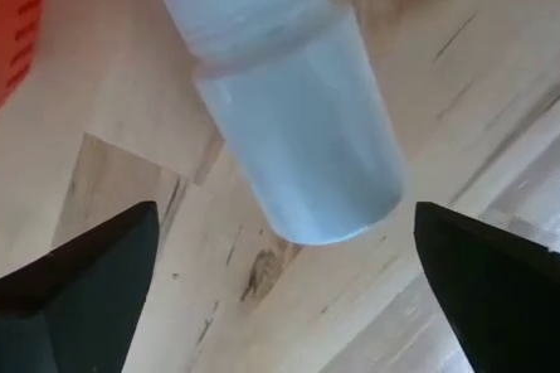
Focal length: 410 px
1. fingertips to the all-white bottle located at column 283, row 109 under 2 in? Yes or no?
yes
